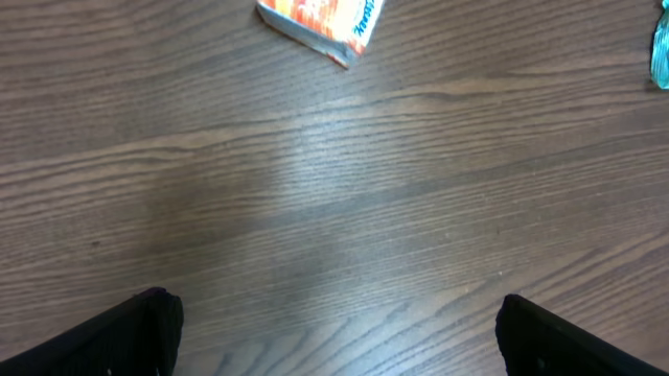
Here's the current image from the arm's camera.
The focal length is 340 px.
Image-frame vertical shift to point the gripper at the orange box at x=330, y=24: Up.
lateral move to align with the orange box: 3 mm to the left.
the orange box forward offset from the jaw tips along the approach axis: 169 mm.
